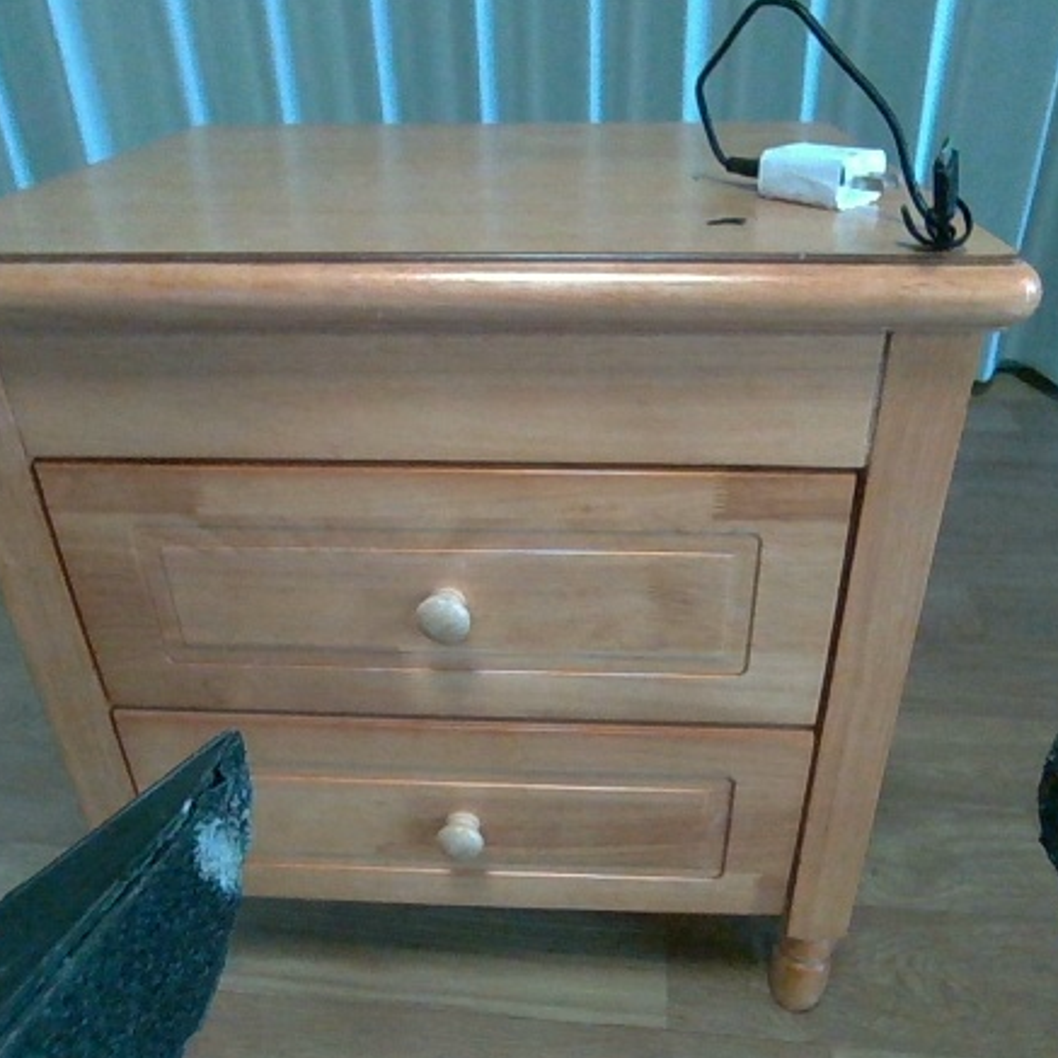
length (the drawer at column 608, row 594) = 367 millimeters
